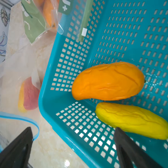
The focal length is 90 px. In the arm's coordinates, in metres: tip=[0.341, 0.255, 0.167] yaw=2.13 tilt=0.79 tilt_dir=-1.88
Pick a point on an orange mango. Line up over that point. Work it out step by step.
Orange mango: at (107, 81)
Where the gripper would land: (105, 113)
Error right in the image ≈ 0.011 m
Error up in the image ≈ 0.057 m
Image right, in the arm's axes = (cos(yaw), sin(yaw)) = (cos(2.13), sin(2.13)) = (-0.531, 0.848)
Image up, in the arm's axes = (-sin(yaw), cos(yaw)) = (-0.848, -0.531)
Move = error right × image right + error up × image up = 0.011 × (-0.531, 0.848) + 0.057 × (-0.848, -0.531) = (-0.054, -0.021) m
Target = tip + move = (0.341, 0.255) + (-0.054, -0.021) = (0.287, 0.234) m
Length of the move = √((-0.054)² + (-0.021)²) = 0.058 m
Lined up to begin with (within 0.02 m)? 0.058 ≥ 0.02, so no
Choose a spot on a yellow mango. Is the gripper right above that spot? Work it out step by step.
Yellow mango: at (132, 120)
Where the gripper would land: (105, 113)
Error right in the image ≈ 0.046 m
Error up in the image ≈ -0.006 m
Image right, in the arm's axes = (cos(yaw), sin(yaw)) = (cos(2.13), sin(2.13)) = (-0.531, 0.848)
Image up, in the arm's axes = (-sin(yaw), cos(yaw)) = (-0.848, -0.531)
Move = error right × image right + error up × image up = 0.046 × (-0.531, 0.848) + (-0.006) × (-0.848, -0.531) = (-0.019, 0.042) m
Target = tip + move = (0.341, 0.255) + (-0.019, 0.042) = (0.322, 0.297) m
Length of the move = √((-0.019)² + 0.042²) = 0.046 m
Lined up (within 0.02 m)? 0.046 ≥ 0.02, so no
